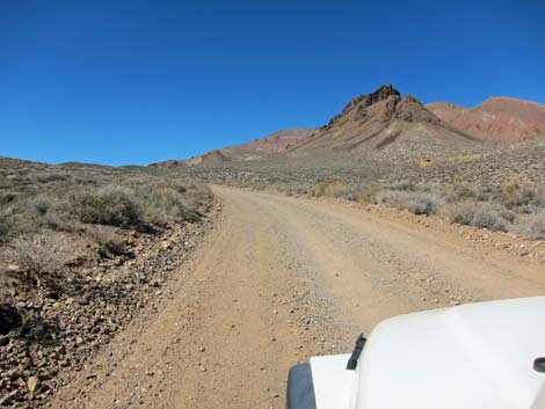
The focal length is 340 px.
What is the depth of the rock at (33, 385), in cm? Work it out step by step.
Edge pixels: (33, 376), (33, 392)
Actual span ≈ 15.0 cm
Apparent span = 392 - 376 = 16 px
Depth = focal length * actual span / apparent span = 340 * 15.0 / 16 = 318.8 cm
